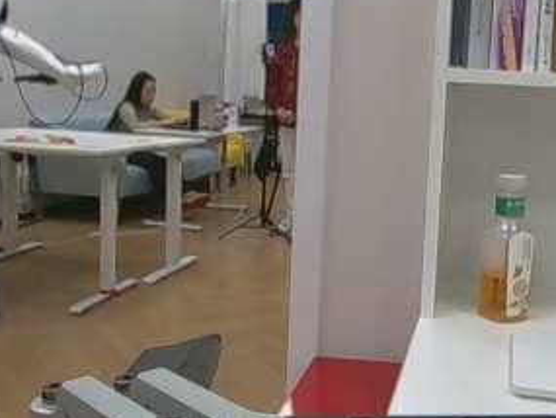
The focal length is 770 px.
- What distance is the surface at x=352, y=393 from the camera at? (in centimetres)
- About 120.0 centimetres
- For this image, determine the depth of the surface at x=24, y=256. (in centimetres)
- About 463.7 centimetres
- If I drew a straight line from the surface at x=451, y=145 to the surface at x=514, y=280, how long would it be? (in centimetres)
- About 29.6 centimetres
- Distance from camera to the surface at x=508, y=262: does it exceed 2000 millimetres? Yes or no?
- No
